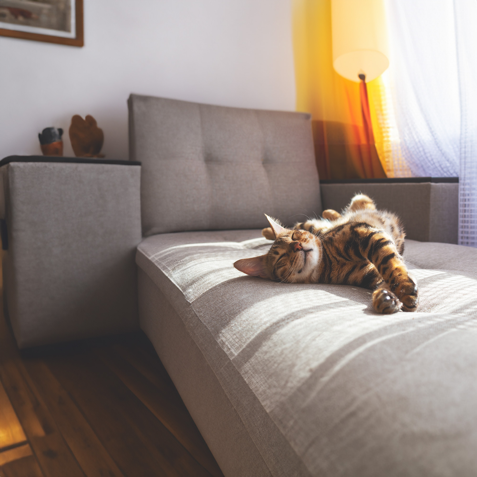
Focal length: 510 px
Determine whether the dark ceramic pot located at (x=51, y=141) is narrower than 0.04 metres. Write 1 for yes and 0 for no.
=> 0
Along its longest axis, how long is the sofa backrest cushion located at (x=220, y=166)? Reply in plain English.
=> Along its longest axis, the sofa backrest cushion located at (x=220, y=166) measures 0.71 metres.
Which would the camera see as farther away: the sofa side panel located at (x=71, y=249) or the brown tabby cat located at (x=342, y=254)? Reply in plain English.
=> As for the sofa side panel located at (x=71, y=249) and the brown tabby cat located at (x=342, y=254), the farther away is the sofa side panel.
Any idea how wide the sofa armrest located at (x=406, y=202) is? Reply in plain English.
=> The span of the sofa armrest located at (x=406, y=202) from edge to edge is 0.20 metres.
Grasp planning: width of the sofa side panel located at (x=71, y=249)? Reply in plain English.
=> From the image, the width of the sofa side panel located at (x=71, y=249) is estimated at 0.39 metres.
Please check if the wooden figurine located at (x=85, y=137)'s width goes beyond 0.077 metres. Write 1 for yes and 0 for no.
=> 1
